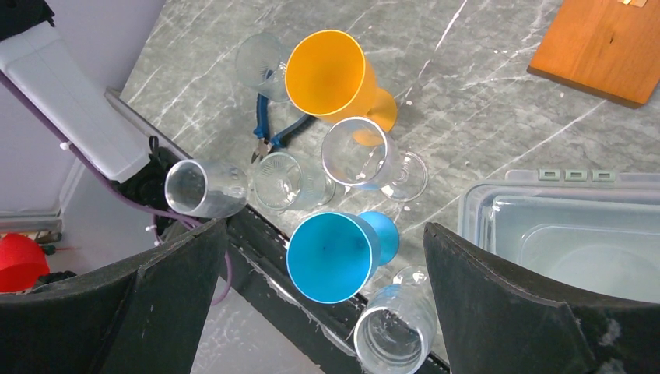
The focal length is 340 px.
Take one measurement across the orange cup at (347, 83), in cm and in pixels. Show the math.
Physical span: about 7.8 cm
Opposite edges: (304, 112), (372, 68)
Span in pixels = sqrt((372 - 304)^2 + (112 - 68)^2) = 81 px
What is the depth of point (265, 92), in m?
0.500
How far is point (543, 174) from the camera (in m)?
0.296
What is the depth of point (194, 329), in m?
0.117
